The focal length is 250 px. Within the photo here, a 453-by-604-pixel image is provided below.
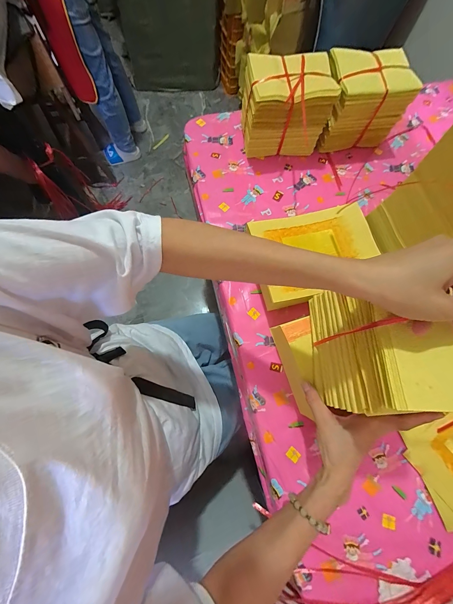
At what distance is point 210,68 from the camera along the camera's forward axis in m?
1.482

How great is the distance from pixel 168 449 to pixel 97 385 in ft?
0.816

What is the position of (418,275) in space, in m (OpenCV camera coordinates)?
(0.155, -0.022, 0.201)

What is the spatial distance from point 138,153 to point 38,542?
66.75 inches

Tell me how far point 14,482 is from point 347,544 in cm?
47.2

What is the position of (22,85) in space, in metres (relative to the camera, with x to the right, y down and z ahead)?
(-0.741, -0.785, 0.903)

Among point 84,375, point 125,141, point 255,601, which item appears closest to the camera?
point 84,375

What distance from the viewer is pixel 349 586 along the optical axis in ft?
1.192

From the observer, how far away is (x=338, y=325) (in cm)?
33.7

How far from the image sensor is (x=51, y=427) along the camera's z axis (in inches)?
7.22

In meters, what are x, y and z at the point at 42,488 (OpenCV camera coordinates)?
(-0.115, 0.117, 0.156)

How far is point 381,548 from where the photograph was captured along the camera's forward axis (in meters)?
0.379

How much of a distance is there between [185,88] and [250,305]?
5.677ft

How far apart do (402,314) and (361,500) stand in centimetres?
36.6

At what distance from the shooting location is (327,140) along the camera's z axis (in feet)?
1.874

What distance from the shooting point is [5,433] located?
153 millimetres

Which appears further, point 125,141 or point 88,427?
point 125,141

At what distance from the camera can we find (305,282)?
0.808 feet

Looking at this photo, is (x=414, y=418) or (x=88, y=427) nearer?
(x=88, y=427)

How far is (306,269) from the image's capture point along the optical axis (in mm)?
227

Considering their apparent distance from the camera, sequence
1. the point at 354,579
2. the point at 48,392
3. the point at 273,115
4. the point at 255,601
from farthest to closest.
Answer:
the point at 273,115, the point at 354,579, the point at 255,601, the point at 48,392

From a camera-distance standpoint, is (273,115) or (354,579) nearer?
(354,579)

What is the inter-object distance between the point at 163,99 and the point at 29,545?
2051mm
